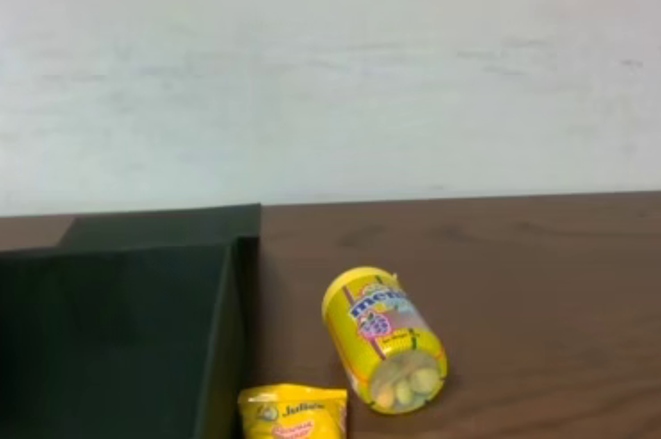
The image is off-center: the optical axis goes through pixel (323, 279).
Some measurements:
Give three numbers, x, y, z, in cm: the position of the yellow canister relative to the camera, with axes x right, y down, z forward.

(3.8, 4.3, 31.3)

